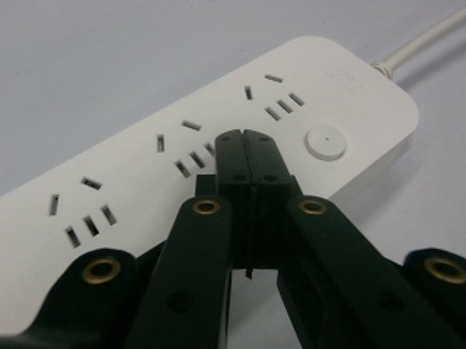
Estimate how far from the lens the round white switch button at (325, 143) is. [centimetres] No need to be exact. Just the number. 11
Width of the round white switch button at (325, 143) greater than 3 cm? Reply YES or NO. NO
